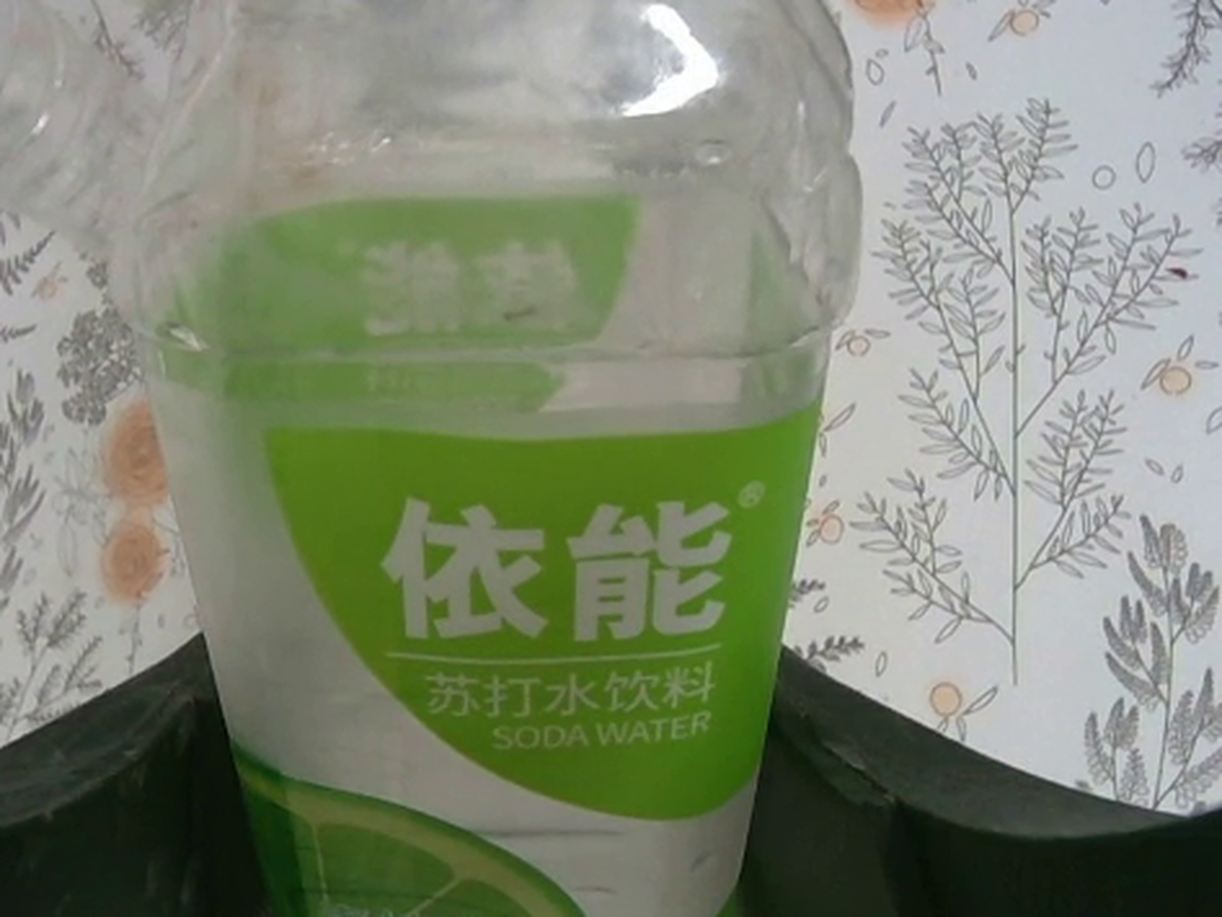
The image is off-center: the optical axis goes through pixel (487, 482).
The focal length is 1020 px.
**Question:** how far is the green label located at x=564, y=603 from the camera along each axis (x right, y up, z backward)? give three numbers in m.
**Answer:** (0.006, -0.009, -0.077)

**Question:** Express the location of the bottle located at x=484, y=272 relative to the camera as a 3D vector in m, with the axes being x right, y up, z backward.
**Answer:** (0.000, 0.014, -0.068)

